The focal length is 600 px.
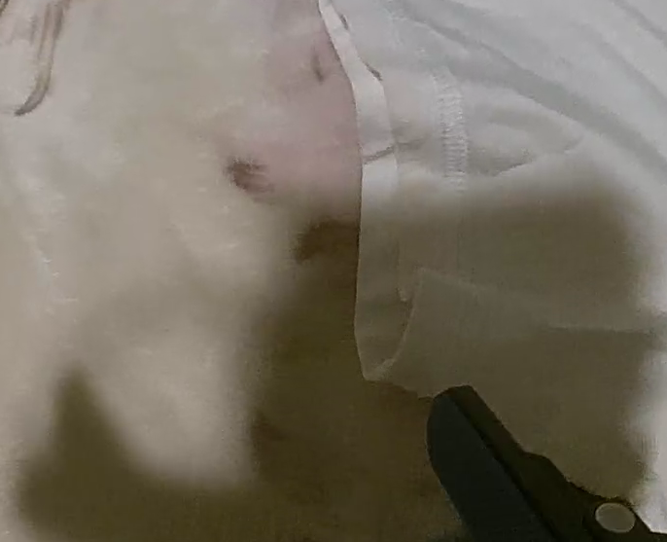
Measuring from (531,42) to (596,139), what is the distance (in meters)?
0.036

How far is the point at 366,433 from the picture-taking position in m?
0.145

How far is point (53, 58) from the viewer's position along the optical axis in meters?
0.172

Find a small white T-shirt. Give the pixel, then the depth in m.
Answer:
(612, 160), 0.163 m

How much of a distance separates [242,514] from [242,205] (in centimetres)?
8.1

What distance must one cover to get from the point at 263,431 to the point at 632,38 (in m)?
0.168

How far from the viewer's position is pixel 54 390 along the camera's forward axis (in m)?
0.146

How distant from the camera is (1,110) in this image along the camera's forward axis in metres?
0.168

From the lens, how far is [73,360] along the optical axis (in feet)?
0.486

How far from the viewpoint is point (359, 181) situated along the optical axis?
6.32 inches

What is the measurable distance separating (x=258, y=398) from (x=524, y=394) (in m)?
0.069

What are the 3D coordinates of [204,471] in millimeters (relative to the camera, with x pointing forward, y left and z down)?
(142, 30, 51)

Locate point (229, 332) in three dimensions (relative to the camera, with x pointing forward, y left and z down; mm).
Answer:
(151, 26, 16)

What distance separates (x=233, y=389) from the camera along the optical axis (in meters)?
0.147

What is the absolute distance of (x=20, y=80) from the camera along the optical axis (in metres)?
0.171

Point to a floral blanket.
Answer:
(77, 41)
